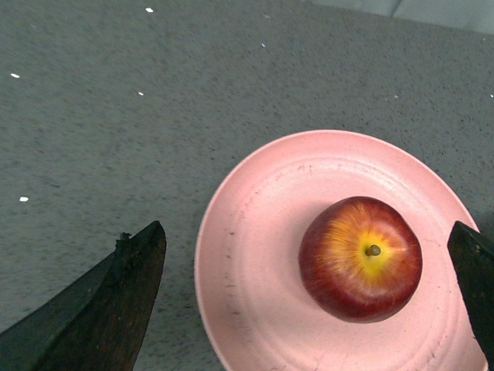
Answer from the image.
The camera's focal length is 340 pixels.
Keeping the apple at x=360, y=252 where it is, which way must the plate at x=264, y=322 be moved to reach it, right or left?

right

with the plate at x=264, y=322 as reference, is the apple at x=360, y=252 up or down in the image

up

